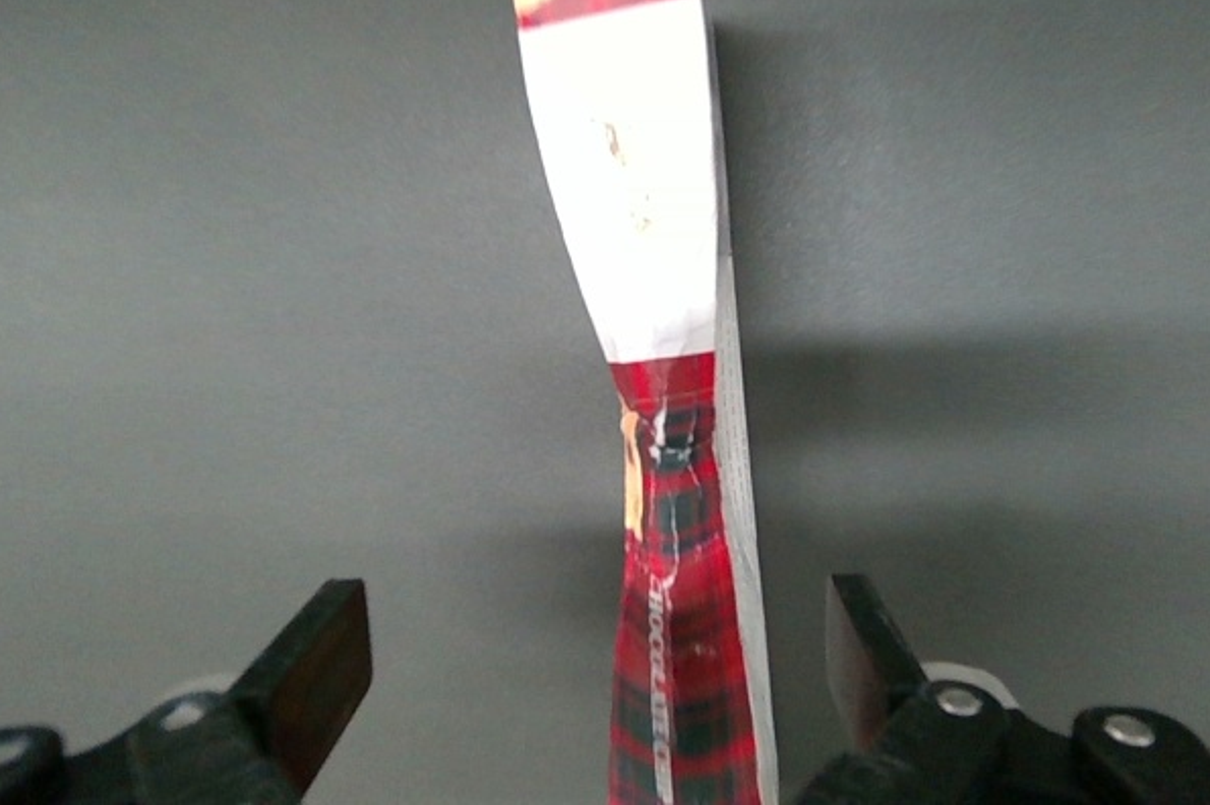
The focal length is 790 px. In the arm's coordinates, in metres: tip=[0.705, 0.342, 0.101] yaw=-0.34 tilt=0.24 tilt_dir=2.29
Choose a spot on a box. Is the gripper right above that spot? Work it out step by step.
Box: at (645, 238)
Spot straight below the gripper: (611, 554)
Offset right in the image ~ 0.010 m
Offset up in the image ~ 0.070 m
Image right, in the arm's axes = (cos(yaw), sin(yaw)) = (cos(-0.34), sin(-0.34)) = (0.943, -0.333)
Image up, in the arm's axes = (-sin(yaw), cos(yaw)) = (0.333, 0.943)
Move = offset right * image right + offset up * image up = 0.010 * (0.943, -0.333) + 0.070 * (0.333, 0.943) = (0.033, 0.063) m
New position = tip + move = (0.705, 0.342) + (0.033, 0.063) = (0.738, 0.405) m
Length of the move = sqrt(0.033**2 + 0.063**2) = 0.071 m
Lined up (within 0.02 m)? 0.071 >= 0.02, so no
